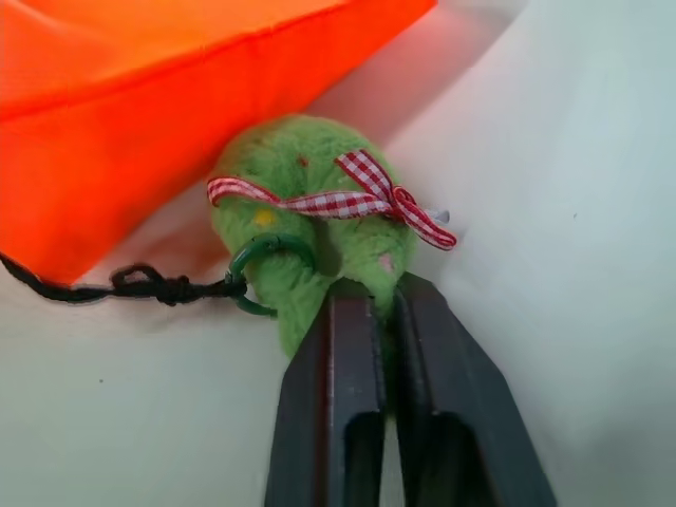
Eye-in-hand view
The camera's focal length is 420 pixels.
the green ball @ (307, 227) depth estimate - 10 centimeters.
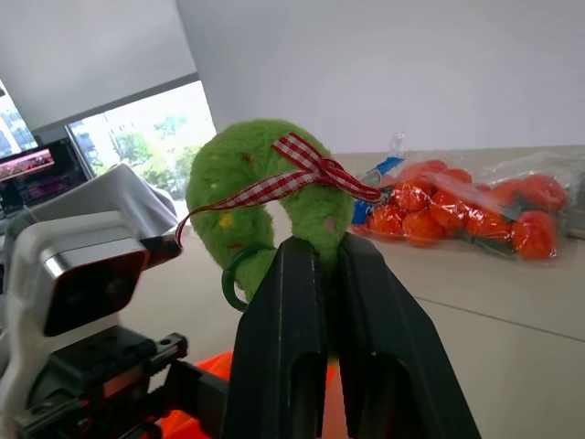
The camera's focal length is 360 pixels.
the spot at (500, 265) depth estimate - 32 centimeters.
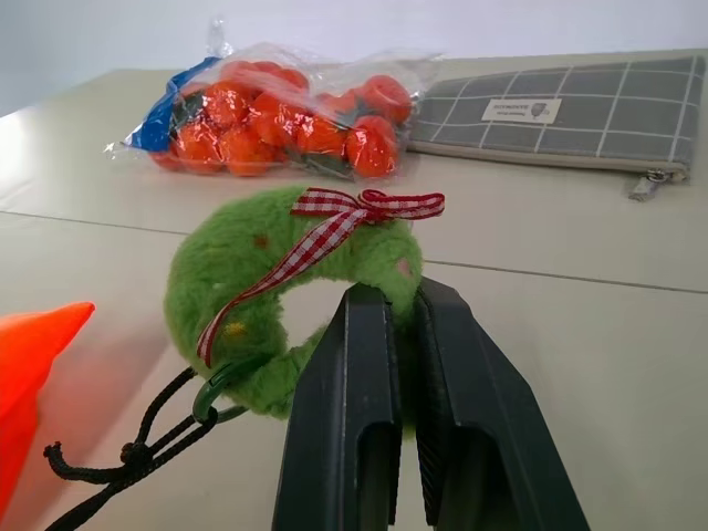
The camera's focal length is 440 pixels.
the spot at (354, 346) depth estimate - 7 centimeters.
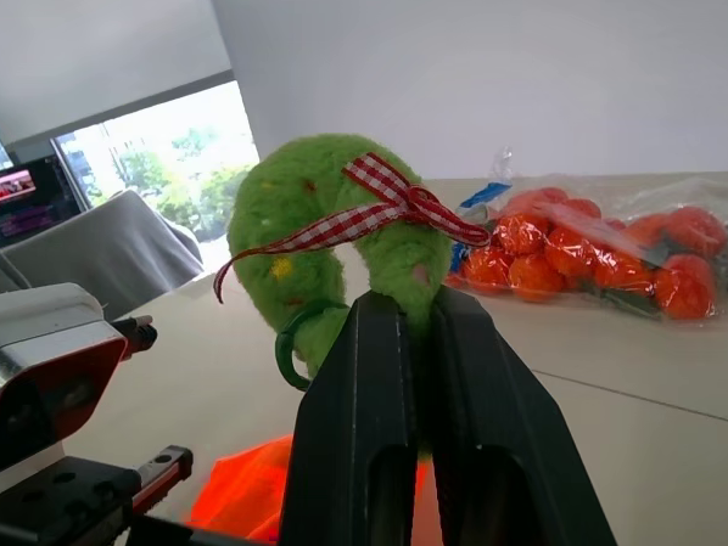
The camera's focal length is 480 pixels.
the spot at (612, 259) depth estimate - 34 centimeters.
